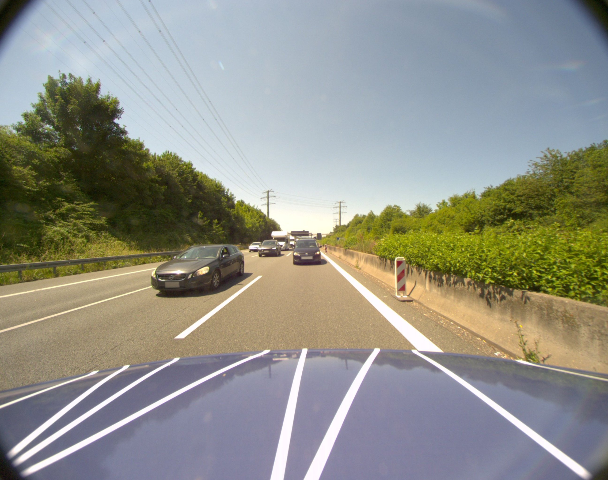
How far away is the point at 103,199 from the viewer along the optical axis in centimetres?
2308

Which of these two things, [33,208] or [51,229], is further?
[33,208]

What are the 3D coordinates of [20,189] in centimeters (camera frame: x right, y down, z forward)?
(-1901, -354, 1427)

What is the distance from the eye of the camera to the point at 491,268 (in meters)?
3.15

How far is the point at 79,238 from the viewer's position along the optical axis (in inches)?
629

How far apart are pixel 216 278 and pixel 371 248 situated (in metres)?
6.83

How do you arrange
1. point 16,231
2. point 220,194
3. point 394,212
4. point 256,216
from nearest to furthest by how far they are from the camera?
1. point 16,231
2. point 220,194
3. point 256,216
4. point 394,212

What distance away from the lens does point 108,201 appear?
23.6 metres

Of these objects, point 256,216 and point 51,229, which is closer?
point 51,229

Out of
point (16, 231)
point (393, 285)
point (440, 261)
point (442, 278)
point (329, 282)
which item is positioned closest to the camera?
point (442, 278)

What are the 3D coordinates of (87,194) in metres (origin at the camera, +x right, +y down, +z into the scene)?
(-21.66, -4.71, 21.22)

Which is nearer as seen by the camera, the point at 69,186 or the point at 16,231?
the point at 16,231

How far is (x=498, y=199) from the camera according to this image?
29.8 metres

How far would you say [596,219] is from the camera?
20.0 m

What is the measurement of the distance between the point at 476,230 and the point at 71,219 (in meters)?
49.1

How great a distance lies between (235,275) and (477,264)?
25.6 ft

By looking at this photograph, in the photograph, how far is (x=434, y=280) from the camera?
14.6 feet

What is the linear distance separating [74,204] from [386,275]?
2450 centimetres

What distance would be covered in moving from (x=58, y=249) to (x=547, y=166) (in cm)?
4687

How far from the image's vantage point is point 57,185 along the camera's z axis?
18331mm

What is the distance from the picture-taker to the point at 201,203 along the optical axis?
4106 cm

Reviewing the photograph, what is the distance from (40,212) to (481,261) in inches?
1011

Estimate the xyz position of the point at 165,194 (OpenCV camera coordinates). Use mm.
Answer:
(-20896, -7093, 31920)
